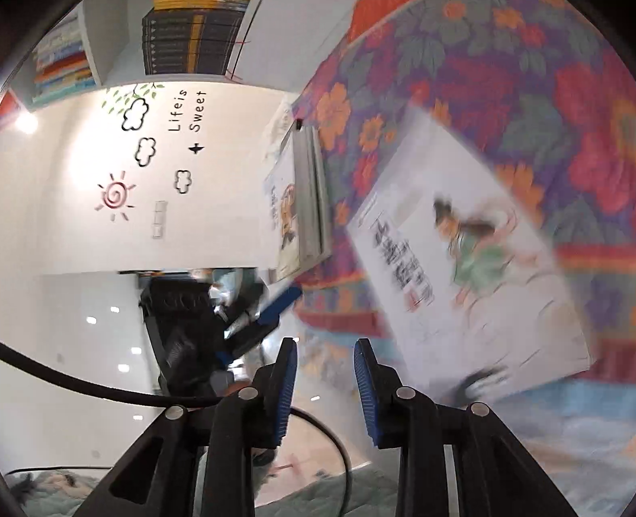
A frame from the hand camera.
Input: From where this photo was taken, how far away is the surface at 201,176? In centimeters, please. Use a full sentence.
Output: The estimated depth of the surface at 201,176 from the camera is 146.2 cm.
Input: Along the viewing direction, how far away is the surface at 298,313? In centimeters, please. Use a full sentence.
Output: From where the picture was taken, the surface at 298,313 is about 43.6 cm away.
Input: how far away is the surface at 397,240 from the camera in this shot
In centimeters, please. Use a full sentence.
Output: From the lens, the surface at 397,240 is about 21.7 cm away.
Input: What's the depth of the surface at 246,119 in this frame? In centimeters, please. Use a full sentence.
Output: In camera coordinates, the surface at 246,119 has a depth of 159.2 cm.
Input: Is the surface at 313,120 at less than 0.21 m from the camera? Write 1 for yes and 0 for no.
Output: 0
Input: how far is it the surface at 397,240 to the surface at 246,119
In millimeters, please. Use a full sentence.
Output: The straight-line distance between the surface at 397,240 and the surface at 246,119 is 1820 mm.
